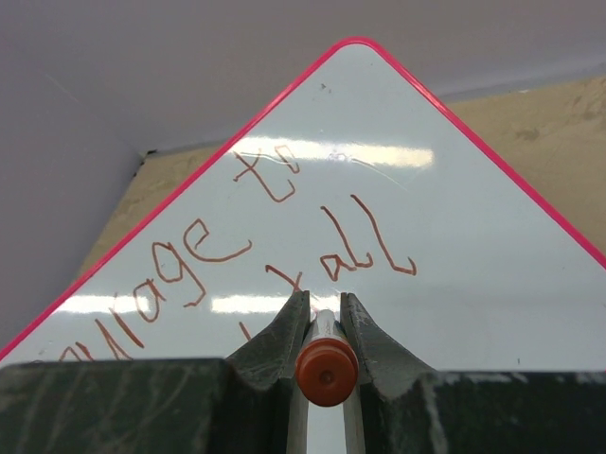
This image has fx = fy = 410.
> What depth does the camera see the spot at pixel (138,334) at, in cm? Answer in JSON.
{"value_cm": 31.4}
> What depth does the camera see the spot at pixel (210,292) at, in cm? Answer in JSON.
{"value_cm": 30.7}
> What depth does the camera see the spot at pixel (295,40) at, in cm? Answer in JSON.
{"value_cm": 53.5}
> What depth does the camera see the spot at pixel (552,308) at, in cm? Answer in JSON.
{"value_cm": 25.5}
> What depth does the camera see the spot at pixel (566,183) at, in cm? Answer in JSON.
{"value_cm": 36.0}
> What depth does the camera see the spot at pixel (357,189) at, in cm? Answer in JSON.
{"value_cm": 29.5}
